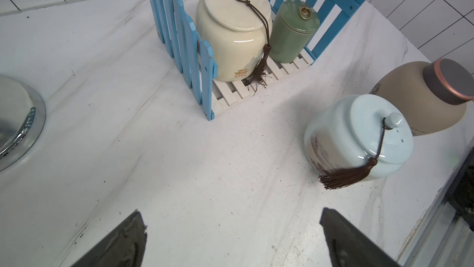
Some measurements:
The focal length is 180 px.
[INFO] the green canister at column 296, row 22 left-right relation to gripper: right
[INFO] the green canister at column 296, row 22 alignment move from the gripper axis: right by 0.115 metres, up by 0.081 metres
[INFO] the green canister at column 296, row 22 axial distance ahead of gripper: 0.275 metres
